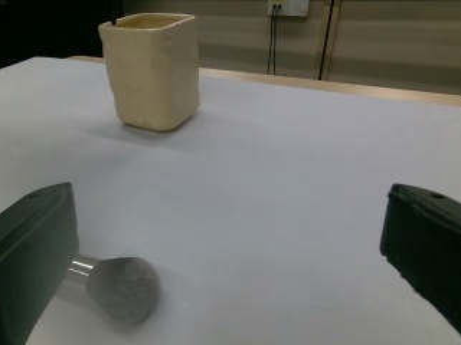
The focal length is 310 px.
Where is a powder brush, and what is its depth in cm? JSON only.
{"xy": [117, 286], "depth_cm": 15.9}
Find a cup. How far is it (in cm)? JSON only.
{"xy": [151, 68], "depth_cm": 29.9}
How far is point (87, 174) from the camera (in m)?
0.290
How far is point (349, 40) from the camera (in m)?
1.342
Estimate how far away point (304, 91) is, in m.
0.423
